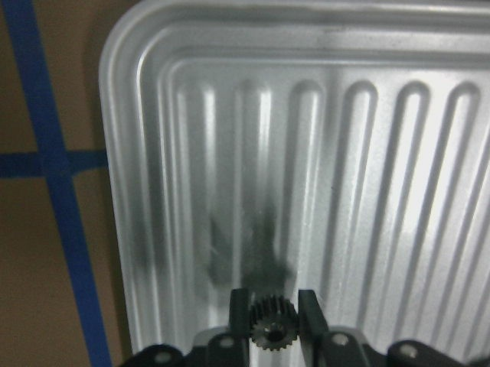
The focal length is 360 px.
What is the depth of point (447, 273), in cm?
16.8
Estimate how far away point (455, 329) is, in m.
0.181
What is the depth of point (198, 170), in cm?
13.9
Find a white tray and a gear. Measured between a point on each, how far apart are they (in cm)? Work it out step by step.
White tray: at (298, 144), depth ≈ 13.9 cm
Gear: at (272, 313), depth ≈ 14.2 cm
Difference in the image plane ≈ 6.8 cm
Depth difference = 14.2 - 13.9 = 0.3 cm
Total distance = √(difference in the image plane² + depth difference²) = √(6.8² + 0.3²) = 6.8 cm
